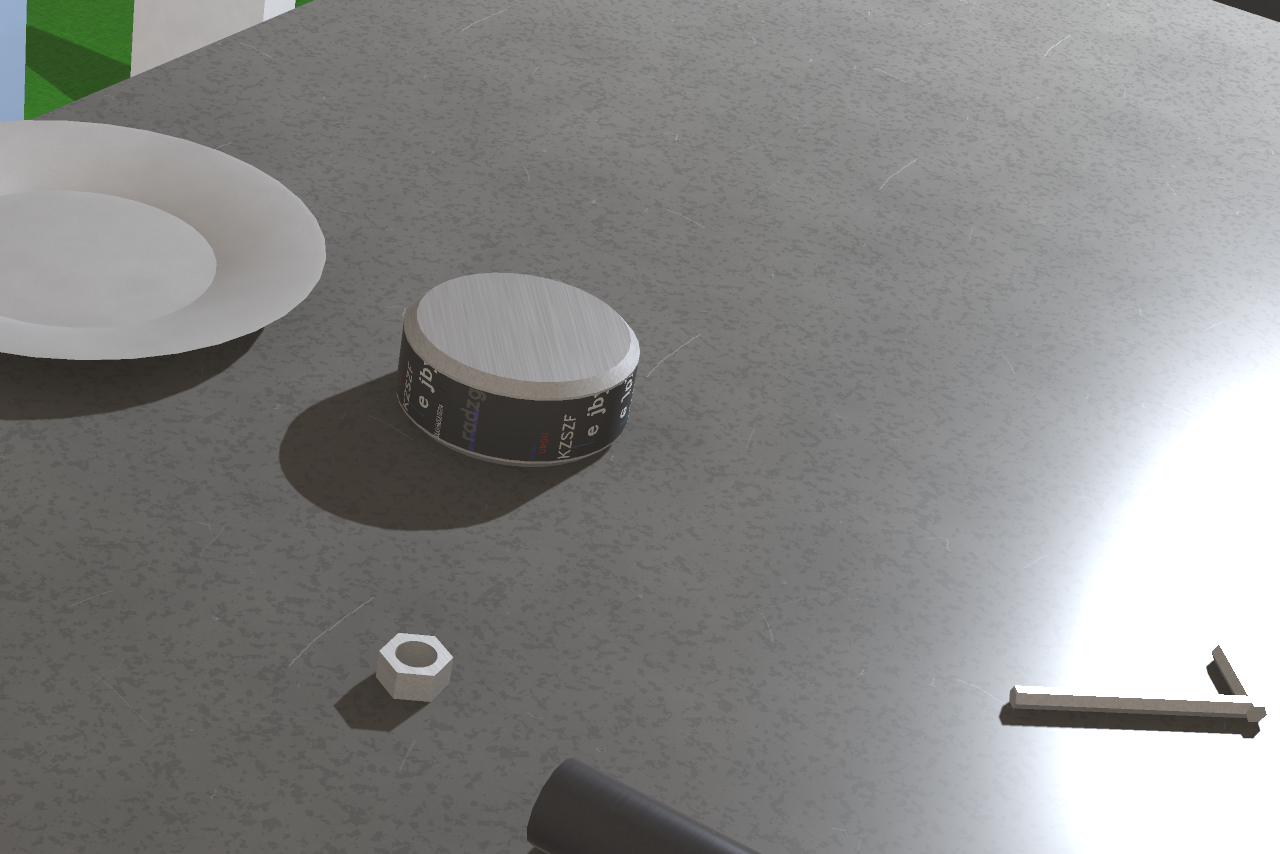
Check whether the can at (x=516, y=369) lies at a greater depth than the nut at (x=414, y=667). Yep
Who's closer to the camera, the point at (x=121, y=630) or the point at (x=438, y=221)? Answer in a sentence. That would be the point at (x=121, y=630).
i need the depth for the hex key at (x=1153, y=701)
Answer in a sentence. It's roughly 72.6 cm from the lens.
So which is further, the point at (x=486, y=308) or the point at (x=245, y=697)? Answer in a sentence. The point at (x=486, y=308) is farther.
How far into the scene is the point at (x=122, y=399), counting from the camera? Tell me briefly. 78.6 cm or so.
